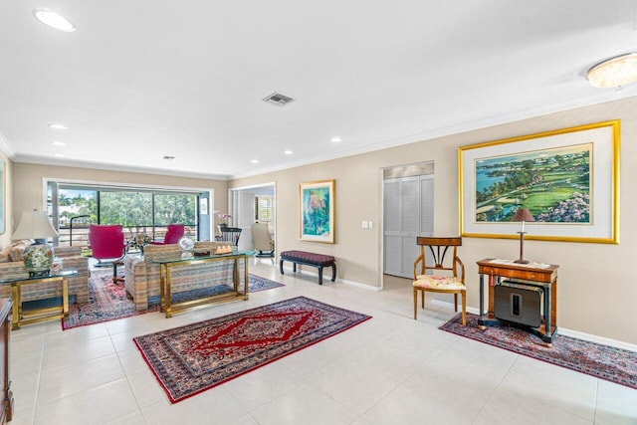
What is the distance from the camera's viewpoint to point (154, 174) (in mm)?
7484

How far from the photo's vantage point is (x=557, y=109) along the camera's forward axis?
3086 mm

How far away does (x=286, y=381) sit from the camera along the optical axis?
7.25 ft

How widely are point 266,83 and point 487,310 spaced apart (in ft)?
11.9

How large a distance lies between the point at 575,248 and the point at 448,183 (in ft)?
4.98

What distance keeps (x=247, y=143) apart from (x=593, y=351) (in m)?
4.93

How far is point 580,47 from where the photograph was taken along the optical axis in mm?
2053

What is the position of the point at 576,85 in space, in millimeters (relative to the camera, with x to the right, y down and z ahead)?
(2373, -1170, 2656)

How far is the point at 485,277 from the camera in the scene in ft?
12.0

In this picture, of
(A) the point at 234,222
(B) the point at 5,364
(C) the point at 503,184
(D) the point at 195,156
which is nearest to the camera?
(B) the point at 5,364

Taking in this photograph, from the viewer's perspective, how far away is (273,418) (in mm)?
1812

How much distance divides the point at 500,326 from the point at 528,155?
76.4 inches

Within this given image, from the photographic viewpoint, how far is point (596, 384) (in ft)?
7.13

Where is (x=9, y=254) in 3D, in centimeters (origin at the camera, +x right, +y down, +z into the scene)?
(-387, 52, 362)

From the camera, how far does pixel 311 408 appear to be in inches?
75.2

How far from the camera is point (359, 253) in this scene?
5172 millimetres

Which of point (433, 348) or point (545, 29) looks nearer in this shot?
point (545, 29)

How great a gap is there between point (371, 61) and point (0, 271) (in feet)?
15.3

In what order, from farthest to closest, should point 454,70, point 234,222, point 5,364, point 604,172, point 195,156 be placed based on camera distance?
point 234,222, point 195,156, point 604,172, point 454,70, point 5,364

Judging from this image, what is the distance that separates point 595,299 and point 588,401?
1.37 metres

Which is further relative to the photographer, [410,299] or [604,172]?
[410,299]

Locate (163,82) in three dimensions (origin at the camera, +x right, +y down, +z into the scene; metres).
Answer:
(-1.35, -1.14, 2.52)

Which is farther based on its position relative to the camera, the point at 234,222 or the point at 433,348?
the point at 234,222
